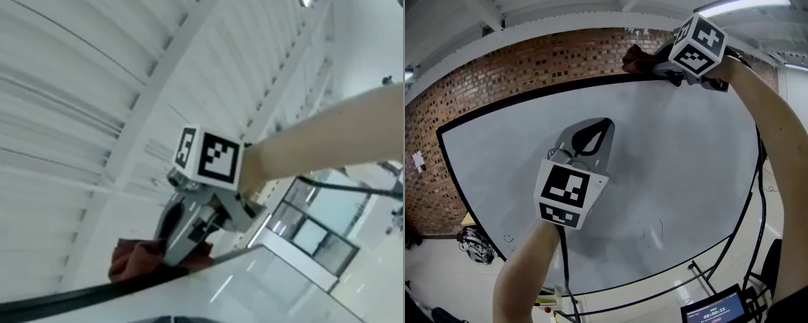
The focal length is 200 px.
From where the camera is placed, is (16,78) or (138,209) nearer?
(16,78)

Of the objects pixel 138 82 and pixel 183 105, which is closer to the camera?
pixel 138 82

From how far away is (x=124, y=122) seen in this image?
1.36m

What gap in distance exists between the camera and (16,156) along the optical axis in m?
0.85

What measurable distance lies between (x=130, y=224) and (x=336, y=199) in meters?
4.15

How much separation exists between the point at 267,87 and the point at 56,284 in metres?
3.26

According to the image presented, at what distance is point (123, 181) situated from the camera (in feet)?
4.27

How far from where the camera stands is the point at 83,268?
1287 mm

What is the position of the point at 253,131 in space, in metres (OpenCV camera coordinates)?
(0.664, -0.397, 2.664)

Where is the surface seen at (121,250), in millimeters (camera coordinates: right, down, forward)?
(-100, 111, 220)

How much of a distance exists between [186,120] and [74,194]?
3.604 feet

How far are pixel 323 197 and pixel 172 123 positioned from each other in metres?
3.83

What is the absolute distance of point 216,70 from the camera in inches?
71.17

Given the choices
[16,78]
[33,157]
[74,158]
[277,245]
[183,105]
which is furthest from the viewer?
[277,245]

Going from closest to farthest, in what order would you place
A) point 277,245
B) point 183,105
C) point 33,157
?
1. point 33,157
2. point 183,105
3. point 277,245

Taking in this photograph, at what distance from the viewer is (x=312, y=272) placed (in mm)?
3651

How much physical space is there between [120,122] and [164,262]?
4.267ft

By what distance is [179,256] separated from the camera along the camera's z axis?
218 millimetres

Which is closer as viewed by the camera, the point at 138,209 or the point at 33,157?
the point at 33,157

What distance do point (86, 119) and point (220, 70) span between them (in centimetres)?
124.1

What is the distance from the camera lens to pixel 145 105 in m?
1.31

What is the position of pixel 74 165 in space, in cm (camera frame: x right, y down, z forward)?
(-82.3, -1.3, 116.3)

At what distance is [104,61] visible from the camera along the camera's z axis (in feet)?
3.66
